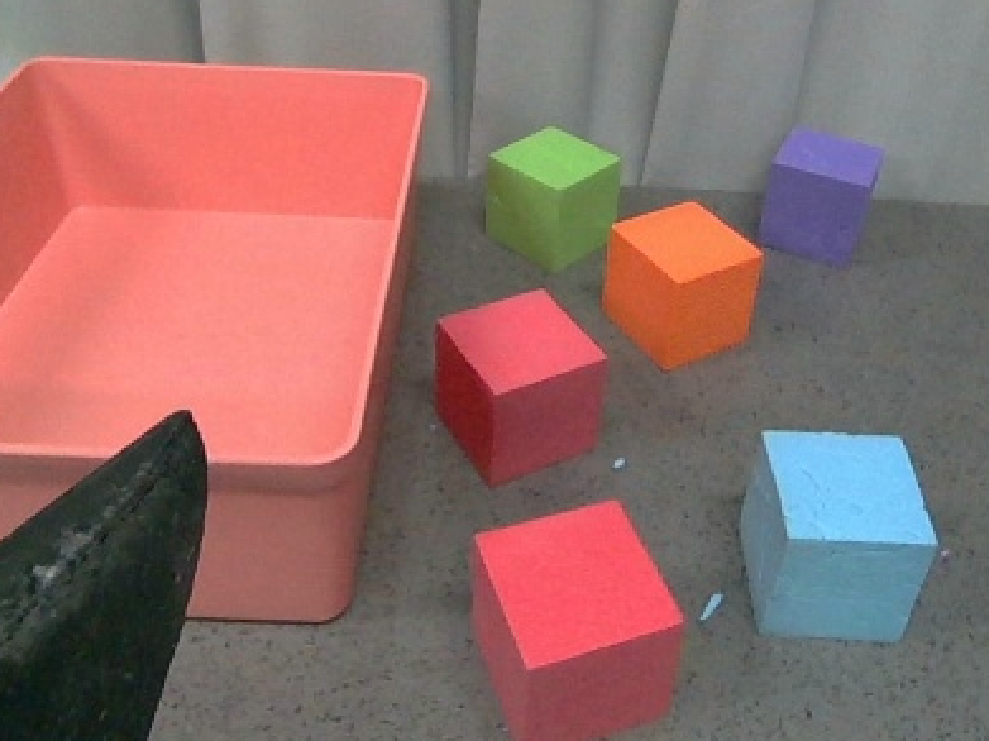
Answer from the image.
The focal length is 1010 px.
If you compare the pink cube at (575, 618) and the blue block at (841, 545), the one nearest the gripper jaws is the pink cube.
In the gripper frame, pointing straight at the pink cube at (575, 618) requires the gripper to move down.
